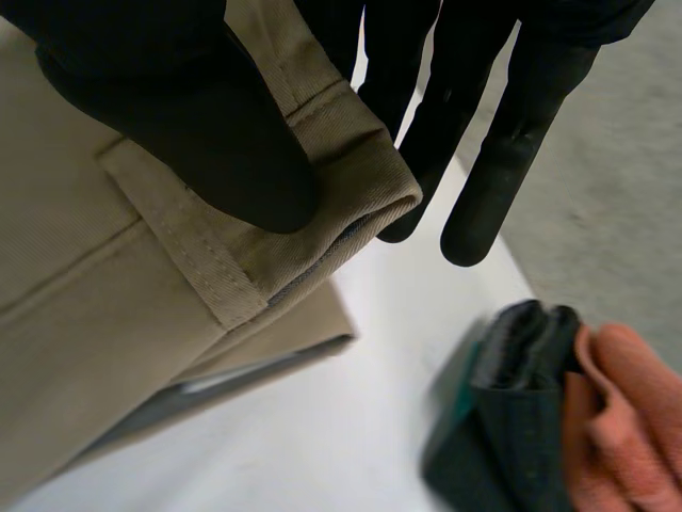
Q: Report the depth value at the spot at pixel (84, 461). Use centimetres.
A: 16.1 centimeters
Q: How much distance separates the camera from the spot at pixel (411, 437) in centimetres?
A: 30.4 centimeters
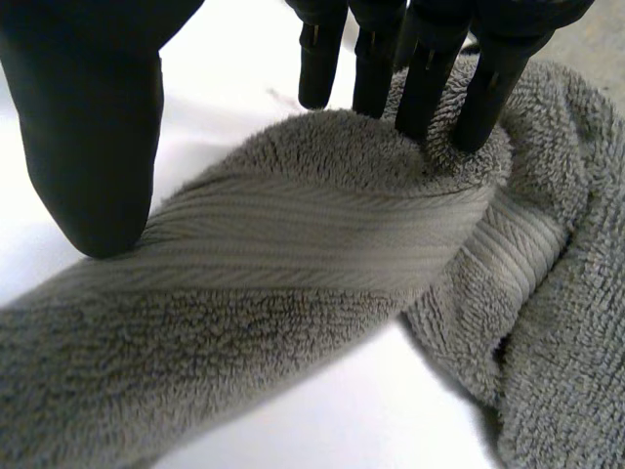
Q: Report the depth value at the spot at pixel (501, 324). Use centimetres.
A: 16.1 centimeters
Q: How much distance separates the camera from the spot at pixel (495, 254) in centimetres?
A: 16.2 centimeters
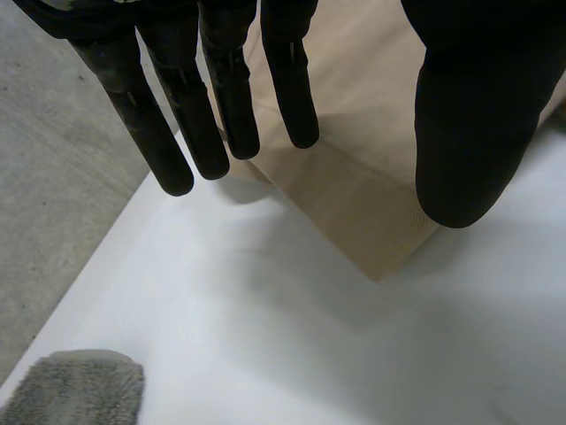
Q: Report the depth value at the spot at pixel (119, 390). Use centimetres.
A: 18.8 centimeters
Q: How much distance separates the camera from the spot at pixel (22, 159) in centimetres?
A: 44.7 centimeters
